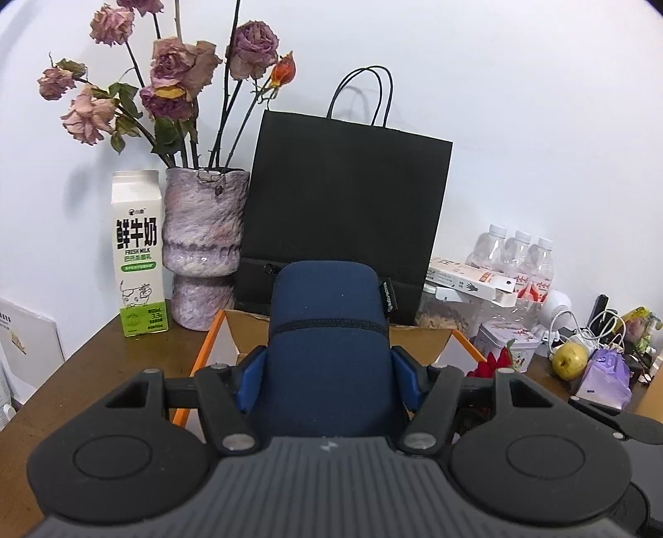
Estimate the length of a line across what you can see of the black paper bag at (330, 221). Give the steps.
Real span ≈ 25.3 cm
Endpoints: (245, 207), (433, 239)
Apparent span = √((433 - 245)² + (239 - 207)²) = 191 px
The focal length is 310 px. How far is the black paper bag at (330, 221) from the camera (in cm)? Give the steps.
Depth = focal length · real span / apparent span = 310 · 25.3 / 191 = 41.1 cm
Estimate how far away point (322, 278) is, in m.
0.172
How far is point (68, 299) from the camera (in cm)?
55.1
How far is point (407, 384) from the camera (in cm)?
11.5
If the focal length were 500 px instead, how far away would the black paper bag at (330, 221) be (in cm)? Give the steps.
Depth = focal length · real span / apparent span = 500 · 25.3 / 191 = 66.2 cm
